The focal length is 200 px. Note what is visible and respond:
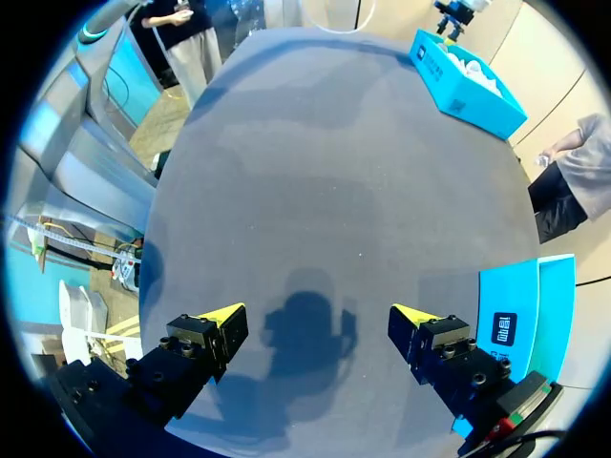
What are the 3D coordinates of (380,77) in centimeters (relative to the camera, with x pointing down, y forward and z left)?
(-43.1, 40.7, -16.9)

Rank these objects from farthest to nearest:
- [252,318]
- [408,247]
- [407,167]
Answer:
[407,167], [408,247], [252,318]

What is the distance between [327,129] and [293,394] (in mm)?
464

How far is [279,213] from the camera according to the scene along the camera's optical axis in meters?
0.303

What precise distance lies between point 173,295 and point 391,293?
35.5 cm

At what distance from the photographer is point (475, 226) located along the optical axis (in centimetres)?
30.8

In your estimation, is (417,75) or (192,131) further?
(417,75)

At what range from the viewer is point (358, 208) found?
0.308 m

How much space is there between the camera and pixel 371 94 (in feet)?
1.255

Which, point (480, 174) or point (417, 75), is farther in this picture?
point (417, 75)

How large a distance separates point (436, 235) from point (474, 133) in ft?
1.227

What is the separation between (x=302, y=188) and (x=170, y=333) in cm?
28.0

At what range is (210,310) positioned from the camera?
0.862ft

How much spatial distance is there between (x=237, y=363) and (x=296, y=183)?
0.991 feet

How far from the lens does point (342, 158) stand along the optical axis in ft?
1.082

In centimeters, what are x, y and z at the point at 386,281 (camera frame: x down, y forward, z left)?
(7.0, 28.1, -10.0)

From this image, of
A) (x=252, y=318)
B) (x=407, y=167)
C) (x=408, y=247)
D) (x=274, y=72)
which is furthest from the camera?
(x=274, y=72)

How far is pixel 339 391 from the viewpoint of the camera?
23.7cm

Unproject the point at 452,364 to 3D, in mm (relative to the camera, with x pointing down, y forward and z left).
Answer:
(43, 45, -44)

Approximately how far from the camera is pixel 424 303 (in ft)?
0.895

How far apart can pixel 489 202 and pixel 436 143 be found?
0.179 meters

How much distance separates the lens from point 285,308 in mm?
269

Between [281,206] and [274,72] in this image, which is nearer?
[281,206]
